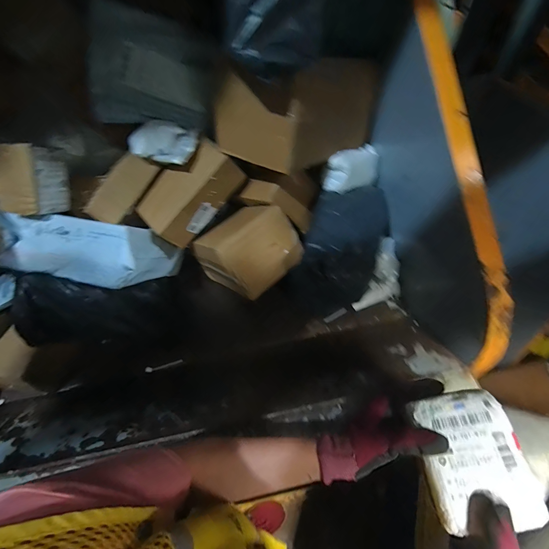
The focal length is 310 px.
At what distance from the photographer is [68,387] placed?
0.662m

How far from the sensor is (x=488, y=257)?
47.4 cm

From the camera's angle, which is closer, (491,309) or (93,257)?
(491,309)

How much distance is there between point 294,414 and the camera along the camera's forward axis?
0.521 metres

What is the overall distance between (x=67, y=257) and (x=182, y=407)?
14.73 inches

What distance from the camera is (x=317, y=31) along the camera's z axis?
426mm

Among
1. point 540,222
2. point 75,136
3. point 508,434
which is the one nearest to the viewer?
point 508,434

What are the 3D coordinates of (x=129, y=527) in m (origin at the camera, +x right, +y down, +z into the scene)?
(-0.104, 0.182, 0.224)

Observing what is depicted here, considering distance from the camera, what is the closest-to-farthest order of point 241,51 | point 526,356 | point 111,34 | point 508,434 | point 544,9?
point 508,434
point 241,51
point 111,34
point 526,356
point 544,9

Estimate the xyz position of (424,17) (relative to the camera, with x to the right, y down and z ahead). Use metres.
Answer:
(0.230, -0.395, 0.481)

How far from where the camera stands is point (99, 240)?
60.9cm

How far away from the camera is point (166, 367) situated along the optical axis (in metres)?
0.681

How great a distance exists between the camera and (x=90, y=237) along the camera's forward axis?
609 mm

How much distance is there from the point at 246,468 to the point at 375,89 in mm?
697

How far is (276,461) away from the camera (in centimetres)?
36.5

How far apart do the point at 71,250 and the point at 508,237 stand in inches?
52.84

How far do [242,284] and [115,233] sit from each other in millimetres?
263

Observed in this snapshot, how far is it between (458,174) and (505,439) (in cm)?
36.6

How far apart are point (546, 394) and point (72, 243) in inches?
68.28

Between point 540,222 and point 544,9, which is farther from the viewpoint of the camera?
point 544,9

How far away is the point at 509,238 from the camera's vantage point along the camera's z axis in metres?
1.117

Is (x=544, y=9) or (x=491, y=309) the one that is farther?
(x=544, y=9)

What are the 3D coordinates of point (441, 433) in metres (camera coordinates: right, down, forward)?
(0.169, 0.162, 0.318)
